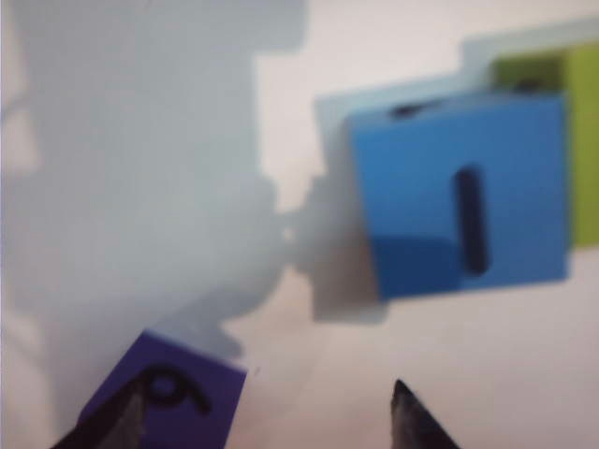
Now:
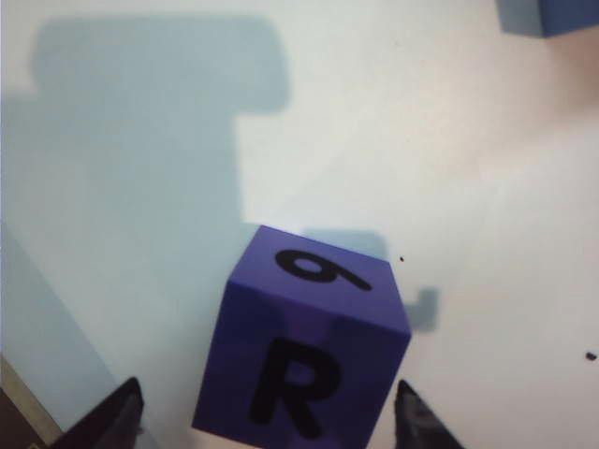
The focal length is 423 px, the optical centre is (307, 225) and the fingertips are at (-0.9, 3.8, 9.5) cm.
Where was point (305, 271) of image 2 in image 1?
[158, 395]
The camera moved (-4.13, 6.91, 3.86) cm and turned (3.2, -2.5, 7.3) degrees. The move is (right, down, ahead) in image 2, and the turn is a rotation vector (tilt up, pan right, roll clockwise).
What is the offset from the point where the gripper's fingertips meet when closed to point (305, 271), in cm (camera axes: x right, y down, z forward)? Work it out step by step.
In image 1: (158, 395)
Lens distortion: small
Corrected for the turn = (158, 395) rotated by (-3.2, 2.5, -7.3) degrees = (199, 437)
Disparity in y = 437 - 271 = 166 px
Pixels from centre = 437 - 225 = 212 px
Depth = (focal length · move down - pixels from centre · move ahead) / disparity = (423 · 6.91 - 212 · 3.86) / 166 = (2922.93 - 818.32) / 166 = 2104.61 / 166 = 12.7 cm
Right of the camera = (x - centre x) · depth / focal length = (305 - 307) · 12.7 / 423 = -0.1 cm
Down from the camera = (y - centre y) · depth / focal length = (271 - 225) · 12.7 / 423 = 1.4 cm
From the fingertips = (right, down, depth) - fingertips = (-0.1, 1.4, 12.7) - (-0.9, 3.8, 9.5) = (0.8, -2.4, 3.2) cm
Would the fingertips close on that exact spot? no
